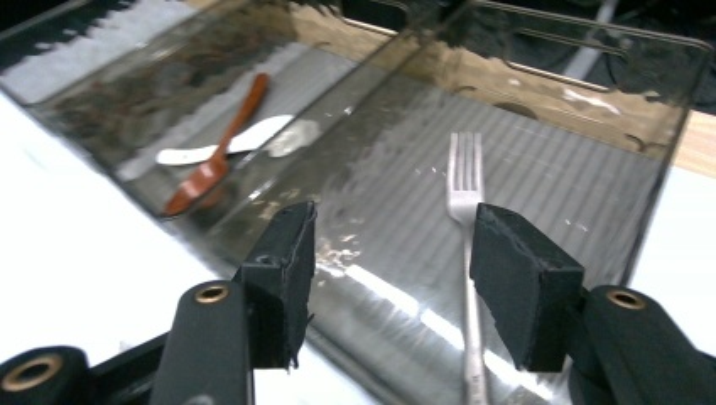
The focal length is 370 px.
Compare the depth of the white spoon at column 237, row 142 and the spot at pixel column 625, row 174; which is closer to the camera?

the spot at pixel column 625, row 174

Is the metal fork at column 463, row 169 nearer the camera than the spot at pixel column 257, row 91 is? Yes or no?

yes

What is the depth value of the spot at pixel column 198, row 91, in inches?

13.8 inches

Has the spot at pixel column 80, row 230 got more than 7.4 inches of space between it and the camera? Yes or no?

yes

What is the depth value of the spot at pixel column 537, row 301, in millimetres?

70 millimetres

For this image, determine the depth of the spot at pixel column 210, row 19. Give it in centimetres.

32.8 centimetres

